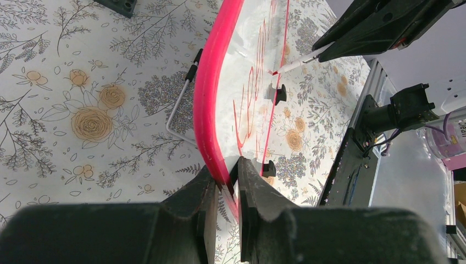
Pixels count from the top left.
Input: What is the distance between the camera and the marker? Tell me briefly.
Output: The marker is at a depth of 28.2 centimeters.
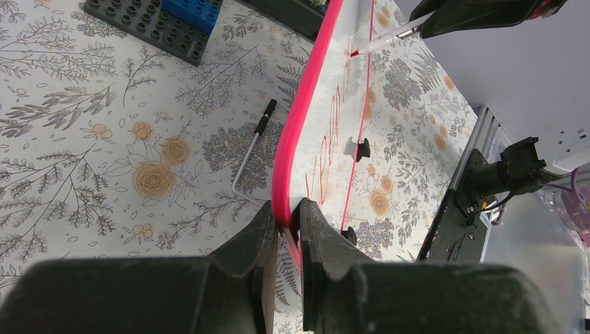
Input: What is the distance between the camera and the marker? Tell me briefly.
Output: The marker is at a depth of 23.4 centimeters.
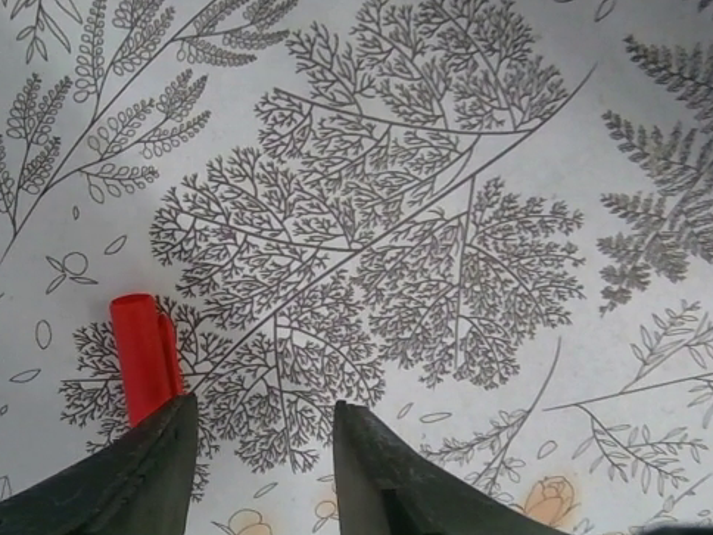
Input: What is the distance between the camera and the marker? Tell me briefly.
Output: The marker is at a depth of 15.4 centimeters.
